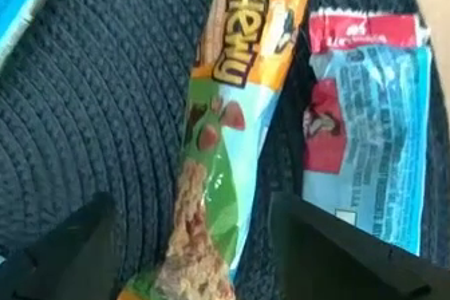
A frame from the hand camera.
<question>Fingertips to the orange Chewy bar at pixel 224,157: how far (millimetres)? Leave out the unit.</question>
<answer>17</answer>
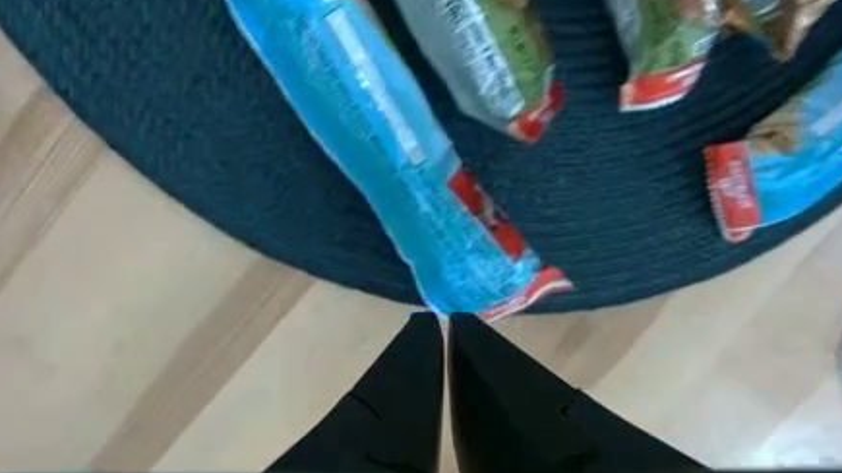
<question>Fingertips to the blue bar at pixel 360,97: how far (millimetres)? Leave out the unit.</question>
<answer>82</answer>
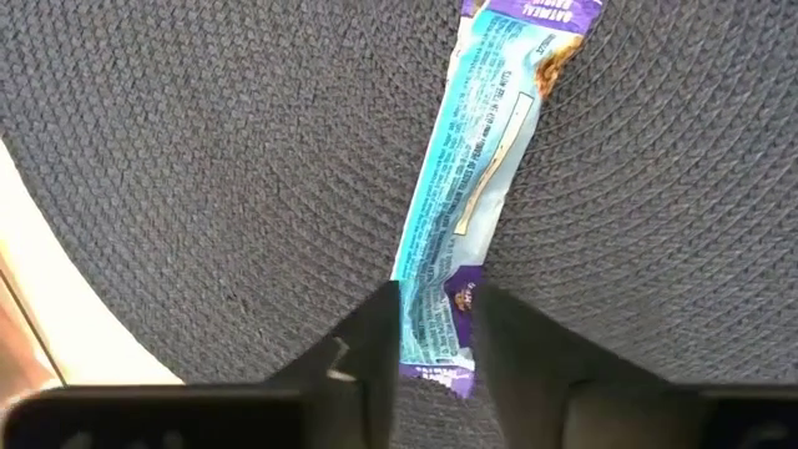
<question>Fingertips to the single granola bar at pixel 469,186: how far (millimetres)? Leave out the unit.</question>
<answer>34</answer>
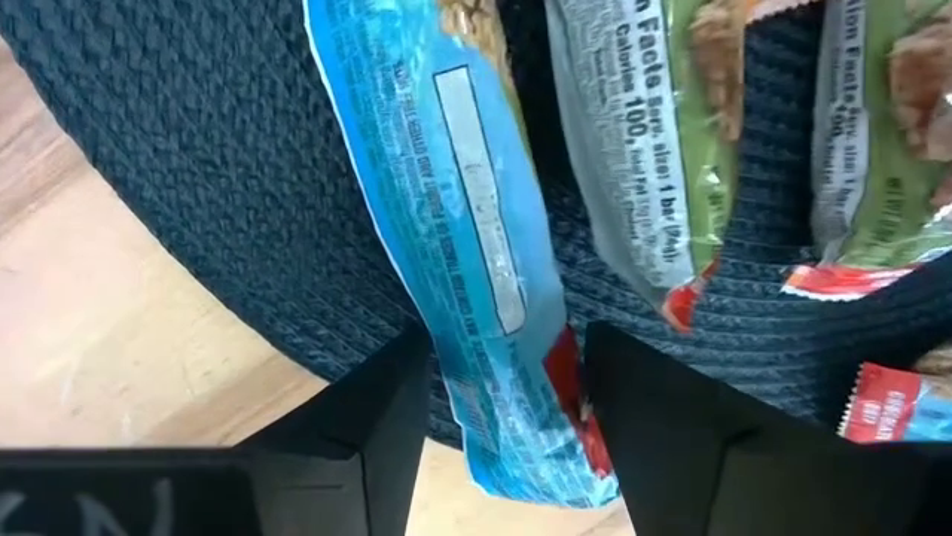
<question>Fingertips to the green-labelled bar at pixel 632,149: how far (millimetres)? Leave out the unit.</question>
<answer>48</answer>
